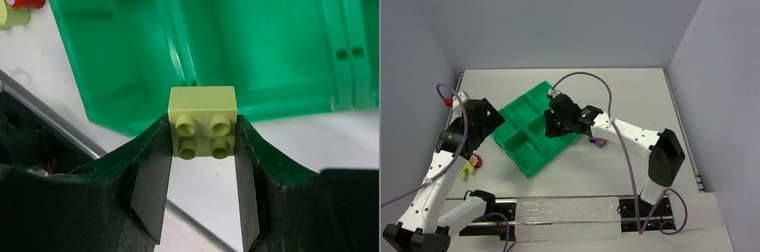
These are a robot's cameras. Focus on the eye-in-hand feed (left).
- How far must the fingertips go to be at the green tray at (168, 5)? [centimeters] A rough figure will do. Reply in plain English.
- Measured at the fingertips, my distance to the green tray at (168, 5) is 11cm.
